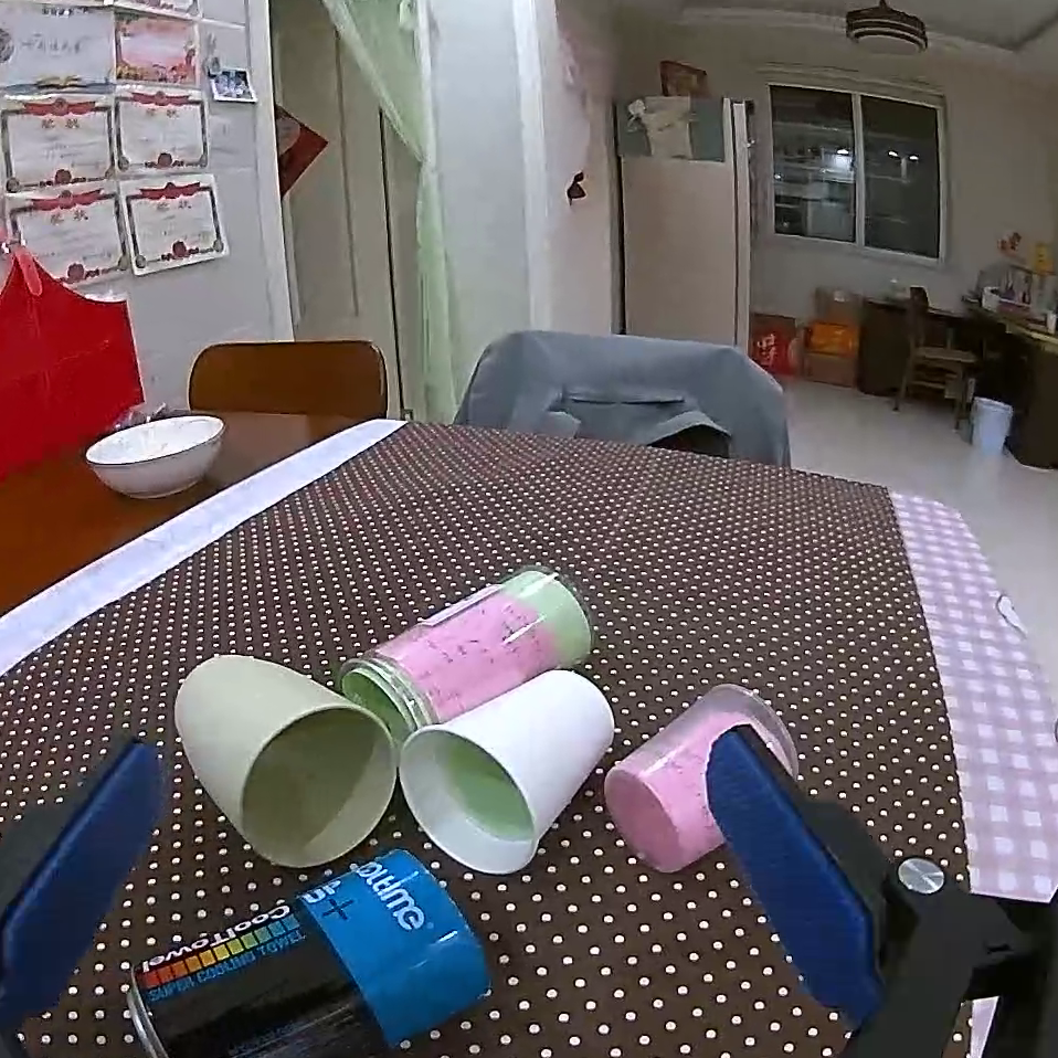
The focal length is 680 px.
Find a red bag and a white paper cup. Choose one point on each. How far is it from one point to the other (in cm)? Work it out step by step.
Red bag: at (46, 373), depth ~ 89.4 cm
White paper cup: at (531, 752), depth ~ 26.6 cm
Gap across the image ~ 71.6 cm
Depth gap = 89.4 - 26.6 = 62.8 cm
Total distance = sqrt(gap across the image**2 + depth gap**2) = sqrt(71.6**2 + 62.8**2) = 95.2 cm
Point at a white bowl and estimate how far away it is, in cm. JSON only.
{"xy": [169, 468], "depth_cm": 69.8}
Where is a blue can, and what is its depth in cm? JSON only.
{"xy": [274, 1006], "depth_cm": 16.9}
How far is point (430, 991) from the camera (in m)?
0.185
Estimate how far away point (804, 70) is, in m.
3.296
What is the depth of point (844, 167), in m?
3.548
